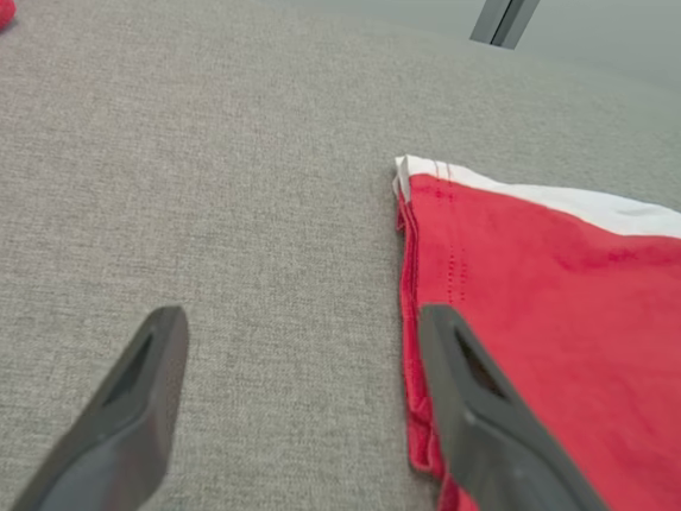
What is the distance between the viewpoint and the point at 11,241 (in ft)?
0.62

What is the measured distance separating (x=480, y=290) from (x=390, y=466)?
7.0 centimetres

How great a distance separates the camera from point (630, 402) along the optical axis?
0.19 m

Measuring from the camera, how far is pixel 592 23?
72.2 cm

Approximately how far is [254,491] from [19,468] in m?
0.06

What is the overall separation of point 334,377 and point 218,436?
41 mm

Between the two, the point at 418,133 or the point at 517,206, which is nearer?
the point at 517,206

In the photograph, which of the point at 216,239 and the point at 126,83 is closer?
the point at 216,239

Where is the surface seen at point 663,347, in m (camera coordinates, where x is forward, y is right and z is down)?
(0.213, 0.114, 0.033)

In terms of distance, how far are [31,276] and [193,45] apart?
16.9 cm

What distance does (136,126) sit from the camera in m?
0.24

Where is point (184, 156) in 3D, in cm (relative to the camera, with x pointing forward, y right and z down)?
(23.6, -6.3, -4.0)

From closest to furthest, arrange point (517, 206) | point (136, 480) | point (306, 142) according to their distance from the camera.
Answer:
point (136, 480) → point (517, 206) → point (306, 142)

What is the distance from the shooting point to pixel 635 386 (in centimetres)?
19.4

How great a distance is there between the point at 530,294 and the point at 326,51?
0.19 metres

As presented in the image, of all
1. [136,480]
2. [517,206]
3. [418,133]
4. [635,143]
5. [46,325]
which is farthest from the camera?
[635,143]

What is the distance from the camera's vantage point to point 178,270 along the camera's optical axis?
0.20 metres

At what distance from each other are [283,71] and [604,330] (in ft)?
0.64

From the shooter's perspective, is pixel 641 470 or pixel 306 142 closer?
pixel 641 470

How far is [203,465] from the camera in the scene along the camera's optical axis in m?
0.16

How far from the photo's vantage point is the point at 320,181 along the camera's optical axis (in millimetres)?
246

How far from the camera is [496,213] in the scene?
0.761ft

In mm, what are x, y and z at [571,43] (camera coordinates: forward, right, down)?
(744, 289, -266)
